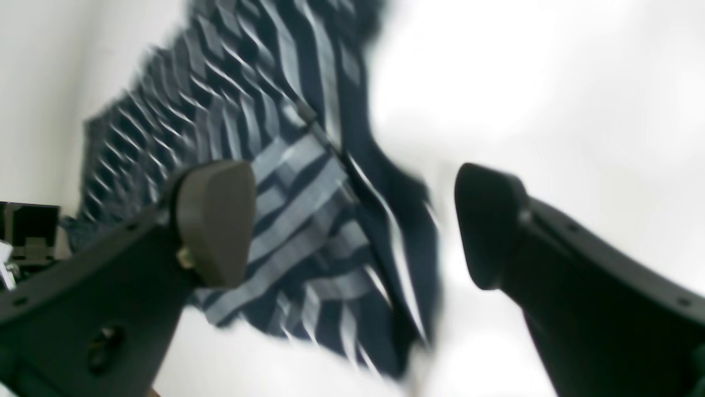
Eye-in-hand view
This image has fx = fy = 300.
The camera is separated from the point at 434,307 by 15.8 cm.
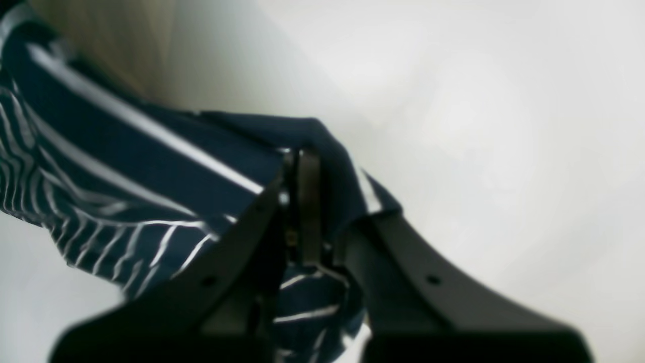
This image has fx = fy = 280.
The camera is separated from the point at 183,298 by 5.3 cm.
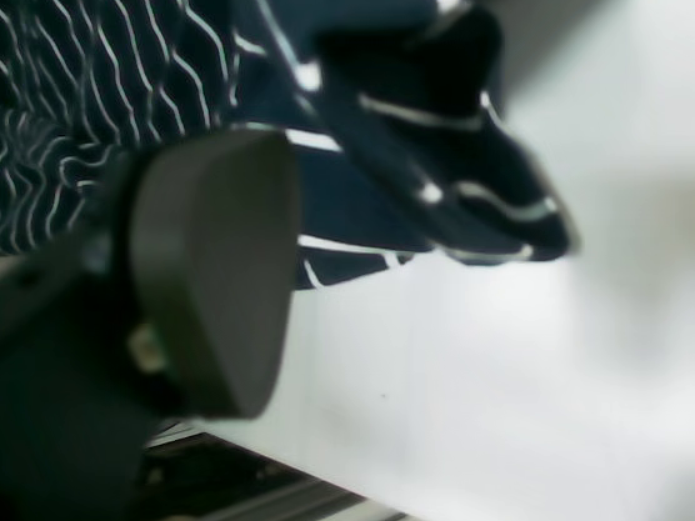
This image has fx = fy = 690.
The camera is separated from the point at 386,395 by 21.7 cm.
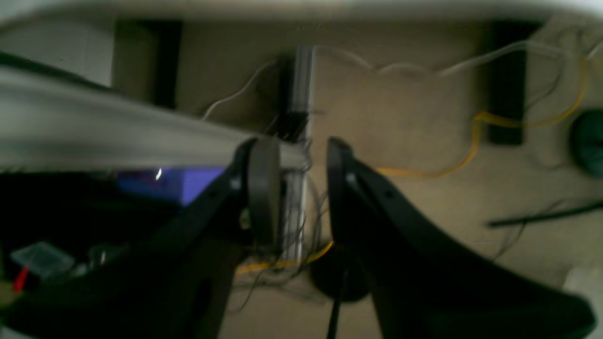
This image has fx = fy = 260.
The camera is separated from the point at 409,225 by 6.6 cm.
